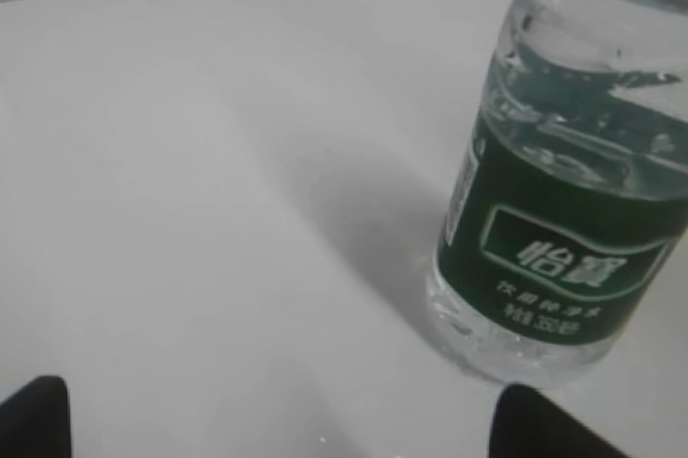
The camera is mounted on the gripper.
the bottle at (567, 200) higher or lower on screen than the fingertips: higher
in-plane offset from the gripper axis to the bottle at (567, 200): 0.059 meters to the right and 0.034 meters up
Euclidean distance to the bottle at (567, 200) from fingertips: 0.074 meters
